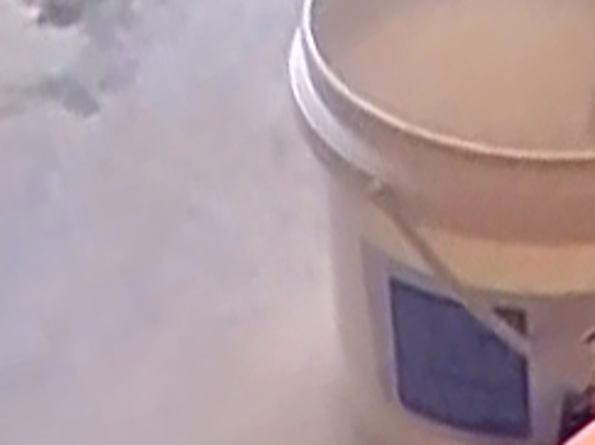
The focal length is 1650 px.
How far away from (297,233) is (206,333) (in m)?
0.095

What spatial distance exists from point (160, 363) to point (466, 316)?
0.250 meters

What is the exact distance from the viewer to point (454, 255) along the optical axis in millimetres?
816

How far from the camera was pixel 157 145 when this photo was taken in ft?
4.039

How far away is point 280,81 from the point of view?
1346 mm

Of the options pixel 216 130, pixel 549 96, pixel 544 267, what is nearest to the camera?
pixel 544 267

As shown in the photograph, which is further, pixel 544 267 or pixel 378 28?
pixel 378 28

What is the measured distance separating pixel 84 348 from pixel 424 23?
11.65 inches

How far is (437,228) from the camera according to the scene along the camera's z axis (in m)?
0.796

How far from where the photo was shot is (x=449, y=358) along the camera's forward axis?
2.872ft

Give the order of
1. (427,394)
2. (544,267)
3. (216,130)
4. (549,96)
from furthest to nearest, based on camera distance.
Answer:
(216,130), (549,96), (427,394), (544,267)

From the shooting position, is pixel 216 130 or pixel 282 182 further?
pixel 216 130

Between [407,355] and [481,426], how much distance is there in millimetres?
65

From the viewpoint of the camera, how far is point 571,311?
839 millimetres

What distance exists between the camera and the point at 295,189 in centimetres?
107.9

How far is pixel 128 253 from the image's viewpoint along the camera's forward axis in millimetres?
1087

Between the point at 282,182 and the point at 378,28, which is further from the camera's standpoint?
the point at 282,182

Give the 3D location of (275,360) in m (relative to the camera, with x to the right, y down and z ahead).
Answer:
(-0.014, 0.088, 1.048)

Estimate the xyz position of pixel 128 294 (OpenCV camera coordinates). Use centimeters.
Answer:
(-10.9, 4.7, 106.6)

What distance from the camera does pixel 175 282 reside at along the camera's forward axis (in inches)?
42.30

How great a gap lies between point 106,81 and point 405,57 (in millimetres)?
425

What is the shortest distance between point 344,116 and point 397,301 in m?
0.121

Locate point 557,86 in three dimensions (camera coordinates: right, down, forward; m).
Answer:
(0.157, -0.082, 0.999)
